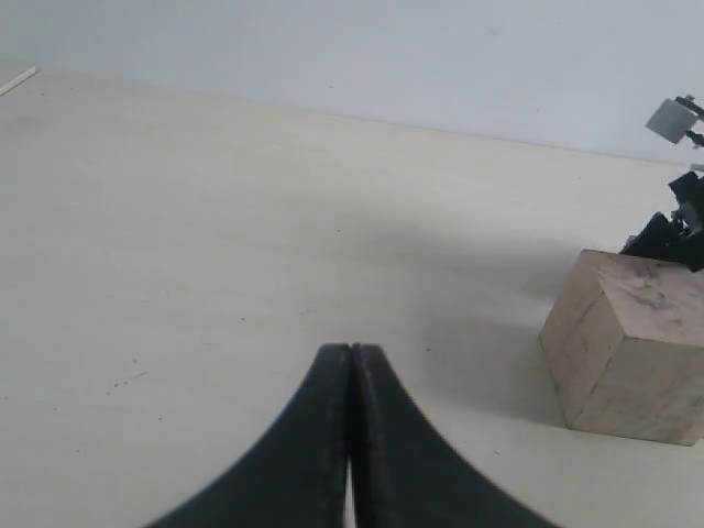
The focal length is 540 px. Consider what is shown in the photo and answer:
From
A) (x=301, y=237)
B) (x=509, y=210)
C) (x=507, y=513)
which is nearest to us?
(x=507, y=513)

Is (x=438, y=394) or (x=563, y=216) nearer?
(x=438, y=394)

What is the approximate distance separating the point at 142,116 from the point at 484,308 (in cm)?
43.2

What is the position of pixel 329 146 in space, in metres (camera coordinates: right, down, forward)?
(-0.023, -0.103, 0.602)

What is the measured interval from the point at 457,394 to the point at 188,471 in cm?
16.0

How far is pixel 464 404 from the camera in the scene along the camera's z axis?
1.075 feet

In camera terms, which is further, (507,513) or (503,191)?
(503,191)

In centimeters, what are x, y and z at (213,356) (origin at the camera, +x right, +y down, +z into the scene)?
(-8.5, 7.3, 33.9)

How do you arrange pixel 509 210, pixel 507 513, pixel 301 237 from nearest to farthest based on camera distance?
pixel 507 513, pixel 301 237, pixel 509 210

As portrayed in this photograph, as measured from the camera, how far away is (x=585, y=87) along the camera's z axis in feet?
2.08

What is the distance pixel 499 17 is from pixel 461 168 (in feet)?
0.56

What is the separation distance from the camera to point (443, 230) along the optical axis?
1.594 ft

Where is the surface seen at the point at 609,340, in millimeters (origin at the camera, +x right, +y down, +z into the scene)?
(137, 53, 289)

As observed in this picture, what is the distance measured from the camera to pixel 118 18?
638mm

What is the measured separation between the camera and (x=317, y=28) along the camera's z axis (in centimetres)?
62.3

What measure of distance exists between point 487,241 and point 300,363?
21.9cm

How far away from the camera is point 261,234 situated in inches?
17.66

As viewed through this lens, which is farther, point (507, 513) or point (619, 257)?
point (619, 257)

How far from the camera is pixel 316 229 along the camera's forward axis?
465 mm

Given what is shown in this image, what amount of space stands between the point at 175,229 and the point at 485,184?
1.039ft

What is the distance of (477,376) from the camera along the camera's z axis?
347 mm

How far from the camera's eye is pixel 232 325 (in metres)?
0.36

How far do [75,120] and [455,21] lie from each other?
424mm
